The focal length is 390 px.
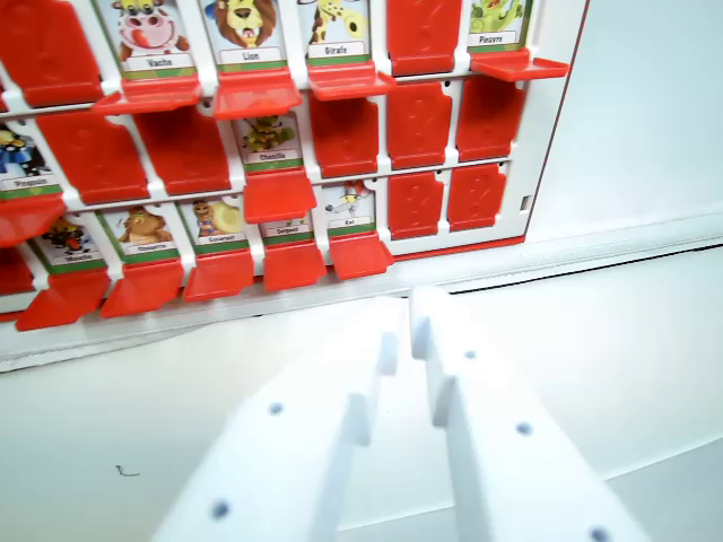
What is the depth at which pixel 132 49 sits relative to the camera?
13.4cm

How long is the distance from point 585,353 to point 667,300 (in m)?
0.069

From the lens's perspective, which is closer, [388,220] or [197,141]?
[197,141]

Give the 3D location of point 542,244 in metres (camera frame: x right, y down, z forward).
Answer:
(0.107, -0.007, 0.232)

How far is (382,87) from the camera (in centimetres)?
12.8

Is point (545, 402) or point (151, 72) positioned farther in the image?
point (545, 402)

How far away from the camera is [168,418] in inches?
7.99

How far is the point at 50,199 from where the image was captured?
154 mm

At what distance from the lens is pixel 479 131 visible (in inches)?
6.90

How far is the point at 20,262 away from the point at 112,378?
0.071 metres

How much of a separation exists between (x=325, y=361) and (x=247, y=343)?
5.98 inches

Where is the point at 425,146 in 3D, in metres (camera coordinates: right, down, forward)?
(0.028, -0.049, 0.173)

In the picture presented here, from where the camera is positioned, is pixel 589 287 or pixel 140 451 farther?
pixel 589 287

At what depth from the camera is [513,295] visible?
23.8 centimetres

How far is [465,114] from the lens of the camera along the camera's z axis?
0.554 ft

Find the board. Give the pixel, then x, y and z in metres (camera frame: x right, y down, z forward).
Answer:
(542, 169), at (0.089, -0.043, 0.194)

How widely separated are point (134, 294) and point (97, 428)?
8.5 centimetres

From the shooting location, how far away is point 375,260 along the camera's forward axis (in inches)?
7.15
